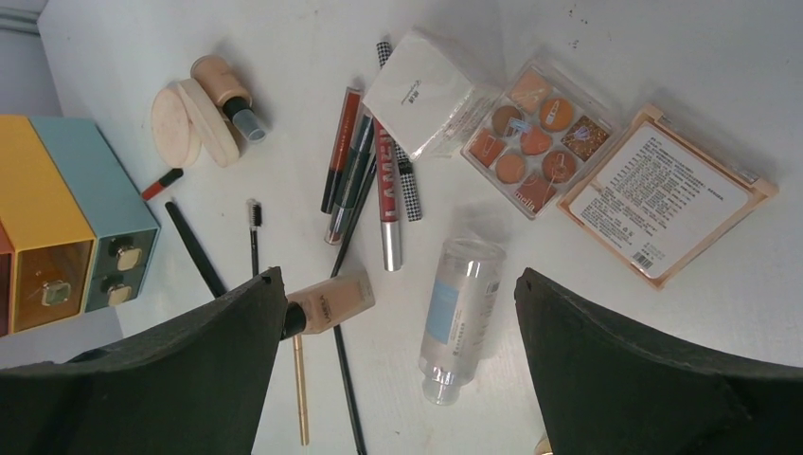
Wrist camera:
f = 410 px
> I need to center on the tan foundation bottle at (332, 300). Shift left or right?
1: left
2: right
1
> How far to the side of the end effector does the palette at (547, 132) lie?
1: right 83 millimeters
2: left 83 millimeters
1
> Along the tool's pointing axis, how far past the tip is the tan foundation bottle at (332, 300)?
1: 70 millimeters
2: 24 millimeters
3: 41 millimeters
1
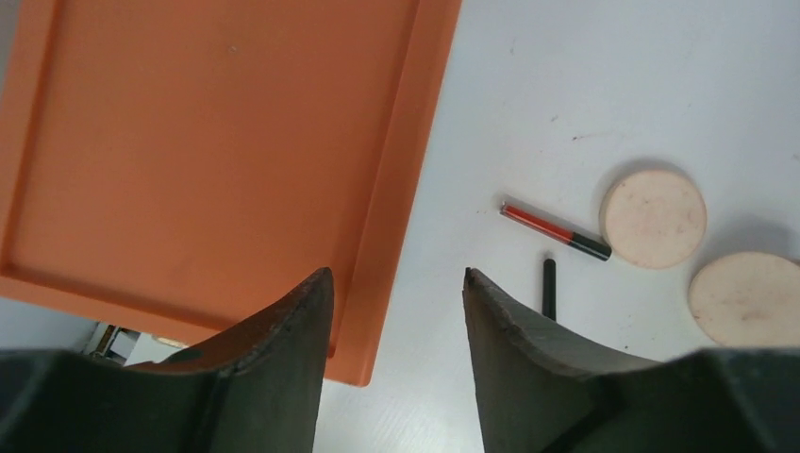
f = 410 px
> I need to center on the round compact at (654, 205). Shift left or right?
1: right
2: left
1
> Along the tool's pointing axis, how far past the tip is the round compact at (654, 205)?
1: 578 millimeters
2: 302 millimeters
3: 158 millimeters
3
